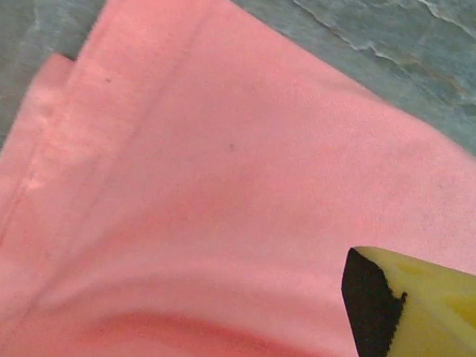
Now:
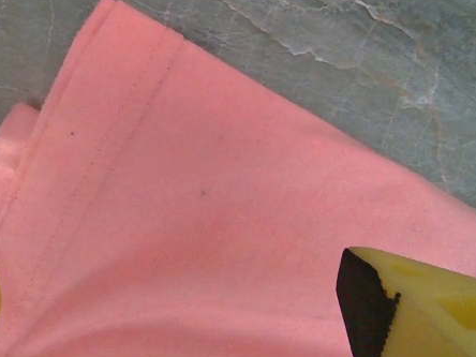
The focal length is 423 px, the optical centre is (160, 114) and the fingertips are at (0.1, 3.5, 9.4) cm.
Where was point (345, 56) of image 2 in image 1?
[405, 52]
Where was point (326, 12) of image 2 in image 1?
[388, 9]
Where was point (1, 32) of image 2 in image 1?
[71, 20]
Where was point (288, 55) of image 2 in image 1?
[349, 49]
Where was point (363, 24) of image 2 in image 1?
[424, 21]
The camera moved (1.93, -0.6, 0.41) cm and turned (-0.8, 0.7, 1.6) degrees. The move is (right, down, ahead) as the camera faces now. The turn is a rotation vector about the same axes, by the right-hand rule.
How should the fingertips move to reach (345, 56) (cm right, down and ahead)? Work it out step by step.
Same point in image 1: (405, 52)
Lens distortion: small
With the camera's turn undone = (405, 52) rotated by (0.8, -0.7, -1.6) degrees = (397, 40)
Disparity in x = 397 - 345 = 52 px
Pixels from centre = 397 - 160 = 237 px
Depth = (focal length * move right - pixels from centre * move ahead) / disparity = (423 * 1.93 - 237 * 0.41) / 52 = (816.39 - 97.17) / 52 = 719.22 / 52 = 13.8 cm
Right of the camera = (x - centre x) * depth / focal length = (345 - 160) * 13.8 / 423 = 6.0 cm
Down from the camera = (y - centre y) * depth / focal length = (56 - 114) * 13.8 / 423 = -1.9 cm
Offset = (right, down, depth) - fingertips = (6.0, -1.9, 13.8) - (0.1, 3.5, 9.4) = (5.9, -5.4, 4.4) cm
Would closing now pinch that exact spot? no
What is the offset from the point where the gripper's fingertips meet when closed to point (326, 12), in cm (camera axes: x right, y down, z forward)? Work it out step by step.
Same point in image 1: (388, 9)
Lens distortion: small
With the camera's turn undone = (388, 9) rotated by (0.8, -0.7, -1.6) degrees = (379, -3)
Disparity in x = 379 - 326 = 53 px
Pixels from centre = 379 - 160 = 219 px
Depth = (focal length * move right - pixels from centre * move ahead) / disparity = (423 * 1.93 - 219 * 0.41) / 53 = (816.39 - 89.79) / 53 = 726.6 / 53 = 13.7 cm
Right of the camera = (x - centre x) * depth / focal length = (326 - 160) * 13.7 / 423 = 5.4 cm
Down from the camera = (y - centre y) * depth / focal length = (12 - 114) * 13.7 / 423 = -3.3 cm
Offset = (right, down, depth) - fingertips = (5.4, -3.3, 13.7) - (0.1, 3.5, 9.4) = (5.3, -6.8, 4.3) cm
Would closing now pinch that exact spot? no
